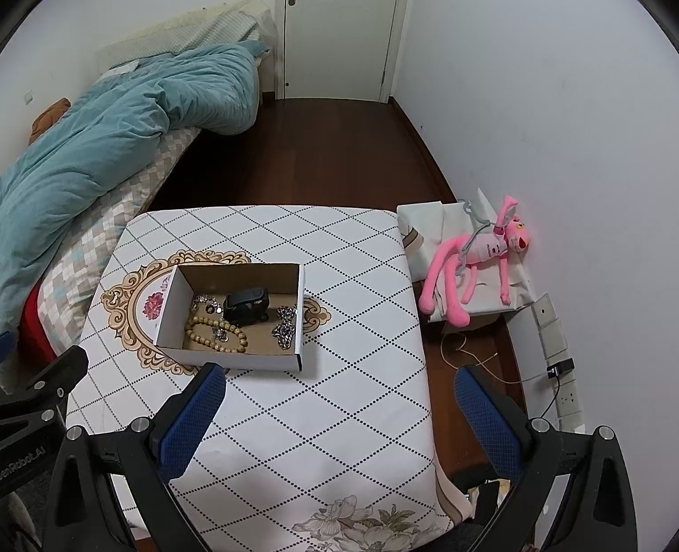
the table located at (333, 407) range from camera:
314 millimetres
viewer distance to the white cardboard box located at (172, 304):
313 millimetres
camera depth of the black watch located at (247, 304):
345 millimetres
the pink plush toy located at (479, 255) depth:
753 millimetres
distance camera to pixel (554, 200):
556 millimetres
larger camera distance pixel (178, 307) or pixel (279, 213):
pixel (279, 213)
